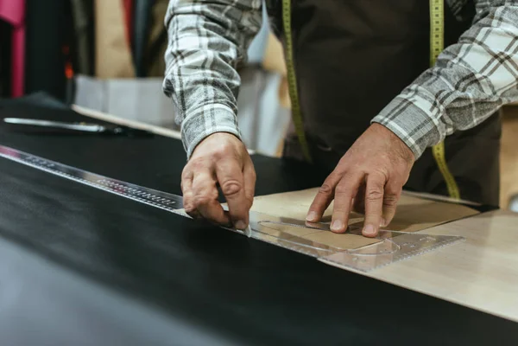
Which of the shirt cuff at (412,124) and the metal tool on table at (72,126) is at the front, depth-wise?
The shirt cuff
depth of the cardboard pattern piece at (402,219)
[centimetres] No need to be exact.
Approximately 140 centimetres
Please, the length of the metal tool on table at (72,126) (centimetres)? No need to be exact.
Approximately 31 centimetres
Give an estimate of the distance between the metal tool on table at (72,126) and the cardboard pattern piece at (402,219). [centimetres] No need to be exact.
Approximately 84 centimetres
